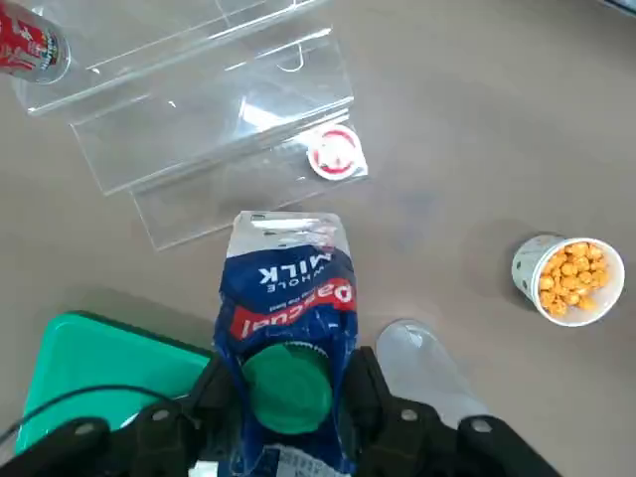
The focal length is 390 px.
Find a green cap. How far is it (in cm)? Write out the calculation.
Pixel: (285, 375)
Edges: (250, 394), (328, 383)
Size in pixels = sqrt((328 - 250)^2 + (394 - 383)^2) = 79 px
Physical size: about 2.5 cm
Distance = focal length * physical size / size in pixels = 390 * 2.5 / 79 = 12.3 cm
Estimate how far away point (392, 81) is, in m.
0.485
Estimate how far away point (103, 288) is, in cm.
52.9
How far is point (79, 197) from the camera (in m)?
0.501
